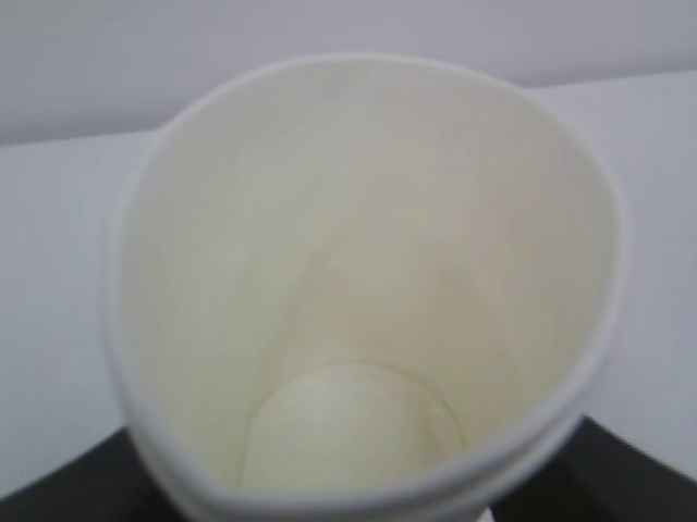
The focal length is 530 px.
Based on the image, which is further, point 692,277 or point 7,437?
point 692,277

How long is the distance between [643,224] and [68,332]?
27.5cm

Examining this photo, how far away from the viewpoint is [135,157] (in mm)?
342

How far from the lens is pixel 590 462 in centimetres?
7.4

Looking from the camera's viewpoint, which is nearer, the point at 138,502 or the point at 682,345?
the point at 138,502

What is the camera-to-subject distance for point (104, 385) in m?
0.202

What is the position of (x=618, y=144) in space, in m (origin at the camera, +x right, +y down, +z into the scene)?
(0.172, -0.064, 0.344)

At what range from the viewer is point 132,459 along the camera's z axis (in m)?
0.075

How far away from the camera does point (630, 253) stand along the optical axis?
24.9 cm

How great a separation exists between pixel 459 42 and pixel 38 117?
28.7cm

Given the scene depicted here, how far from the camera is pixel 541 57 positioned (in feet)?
1.334

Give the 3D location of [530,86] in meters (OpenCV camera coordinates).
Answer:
(0.143, -0.123, 0.422)

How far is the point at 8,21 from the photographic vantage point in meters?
0.309

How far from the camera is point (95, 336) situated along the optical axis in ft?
0.728

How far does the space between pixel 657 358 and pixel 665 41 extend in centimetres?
32.5

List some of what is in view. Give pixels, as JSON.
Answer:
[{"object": "empty cup", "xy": [358, 317]}]

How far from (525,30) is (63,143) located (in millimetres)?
330

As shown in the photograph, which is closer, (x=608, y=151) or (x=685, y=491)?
(x=685, y=491)
